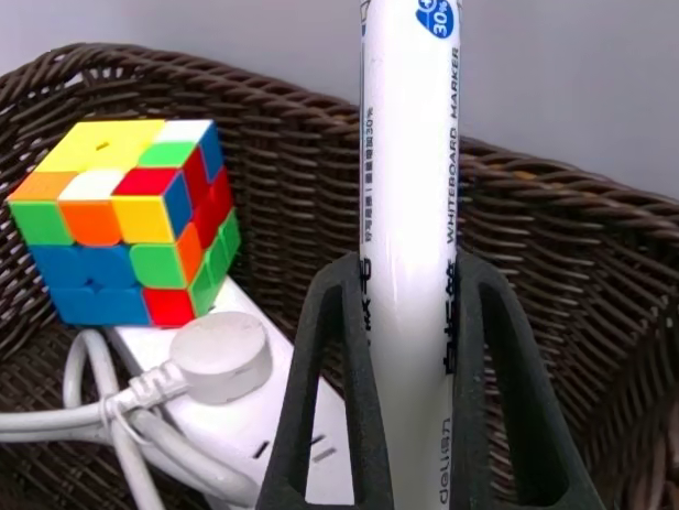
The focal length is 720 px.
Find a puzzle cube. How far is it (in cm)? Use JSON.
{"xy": [124, 204], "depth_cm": 22.7}
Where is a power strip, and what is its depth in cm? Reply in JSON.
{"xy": [231, 430], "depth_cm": 21.9}
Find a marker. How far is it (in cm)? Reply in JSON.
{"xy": [427, 156], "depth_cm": 11.3}
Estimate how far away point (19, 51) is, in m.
0.40
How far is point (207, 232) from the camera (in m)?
0.26
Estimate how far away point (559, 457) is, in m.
0.08
